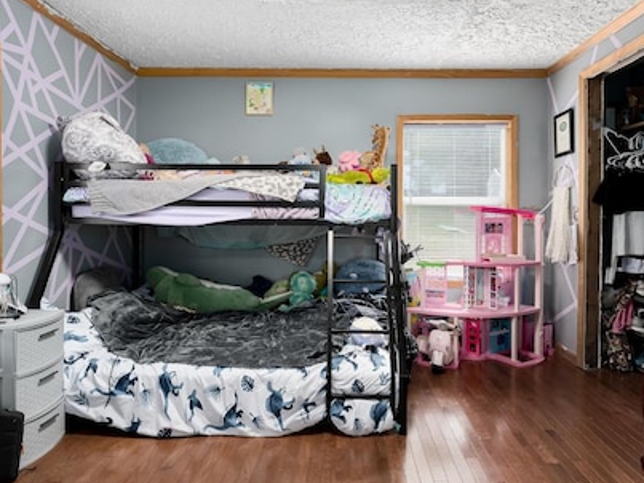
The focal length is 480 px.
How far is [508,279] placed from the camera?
402 centimetres

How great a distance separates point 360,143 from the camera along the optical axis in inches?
164

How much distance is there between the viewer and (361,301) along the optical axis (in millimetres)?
3573

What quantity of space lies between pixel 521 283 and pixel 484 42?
2040 millimetres

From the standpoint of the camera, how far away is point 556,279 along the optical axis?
3.97 metres

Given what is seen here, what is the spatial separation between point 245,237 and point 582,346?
9.05 ft

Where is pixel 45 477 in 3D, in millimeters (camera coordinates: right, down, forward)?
(-1178, 1003, 2232)

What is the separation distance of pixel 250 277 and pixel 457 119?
7.48 ft

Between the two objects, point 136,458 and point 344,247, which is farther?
point 344,247

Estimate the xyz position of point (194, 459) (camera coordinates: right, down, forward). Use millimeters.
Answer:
(-586, 1007, 2368)

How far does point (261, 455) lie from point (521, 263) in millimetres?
2386

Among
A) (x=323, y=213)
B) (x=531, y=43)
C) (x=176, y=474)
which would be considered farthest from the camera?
(x=531, y=43)

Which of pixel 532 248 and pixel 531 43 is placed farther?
pixel 532 248

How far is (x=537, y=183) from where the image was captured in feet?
13.5

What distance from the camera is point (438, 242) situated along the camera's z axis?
14.0 ft

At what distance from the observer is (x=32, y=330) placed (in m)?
2.33

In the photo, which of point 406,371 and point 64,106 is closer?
point 406,371

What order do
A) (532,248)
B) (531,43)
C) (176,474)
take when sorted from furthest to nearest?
(532,248)
(531,43)
(176,474)

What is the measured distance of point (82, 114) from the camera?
3234mm

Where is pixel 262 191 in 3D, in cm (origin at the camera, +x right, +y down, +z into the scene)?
(-34, -30, 283)

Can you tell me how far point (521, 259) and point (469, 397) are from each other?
1296mm

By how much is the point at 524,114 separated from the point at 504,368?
7.08 feet

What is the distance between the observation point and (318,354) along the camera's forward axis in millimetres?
2750
